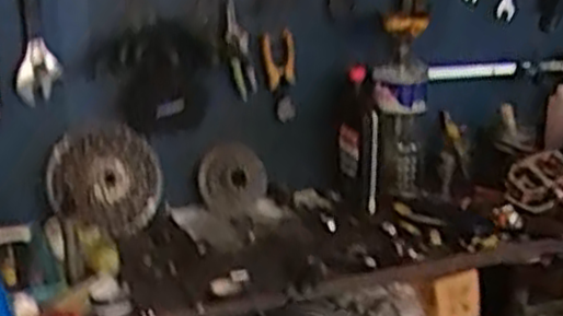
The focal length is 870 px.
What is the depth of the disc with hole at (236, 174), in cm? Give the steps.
Edges: (231, 142), (231, 216)
Physical size ≈ 13.8 cm
Apparent size = 216 - 142 = 74 px
Depth = focal length * physical size / apparent size = 870 * 13.8 / 74 = 162.2 cm
